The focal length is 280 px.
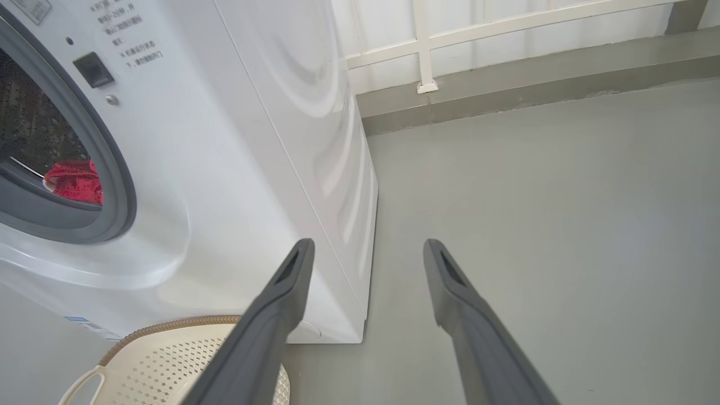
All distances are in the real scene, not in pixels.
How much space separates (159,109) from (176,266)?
0.224 meters

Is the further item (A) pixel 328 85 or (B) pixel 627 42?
(B) pixel 627 42

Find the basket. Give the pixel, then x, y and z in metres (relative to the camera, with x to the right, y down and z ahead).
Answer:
(169,360), at (-0.325, 0.273, 0.461)

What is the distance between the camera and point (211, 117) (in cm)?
18.9

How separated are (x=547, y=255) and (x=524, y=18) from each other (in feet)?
2.548

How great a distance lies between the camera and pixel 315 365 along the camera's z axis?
0.449 m

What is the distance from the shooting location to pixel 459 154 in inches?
30.54

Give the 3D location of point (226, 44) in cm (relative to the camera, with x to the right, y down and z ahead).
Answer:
(-9.5, -11.1, 19.4)

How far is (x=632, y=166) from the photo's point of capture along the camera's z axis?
1.861 feet

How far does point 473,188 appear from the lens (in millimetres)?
660

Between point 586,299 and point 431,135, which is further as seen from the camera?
point 431,135

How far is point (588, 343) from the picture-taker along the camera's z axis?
14.47 inches

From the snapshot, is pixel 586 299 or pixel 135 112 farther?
pixel 586 299

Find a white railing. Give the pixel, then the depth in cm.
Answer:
[428, 50], 91.5 cm

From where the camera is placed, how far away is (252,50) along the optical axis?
8.81 inches

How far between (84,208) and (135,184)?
186mm

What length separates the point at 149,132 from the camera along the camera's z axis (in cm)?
22.2

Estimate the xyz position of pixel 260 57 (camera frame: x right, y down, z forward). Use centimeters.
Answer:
(-8.5, -12.3, 23.4)

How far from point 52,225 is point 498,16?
1.177 metres
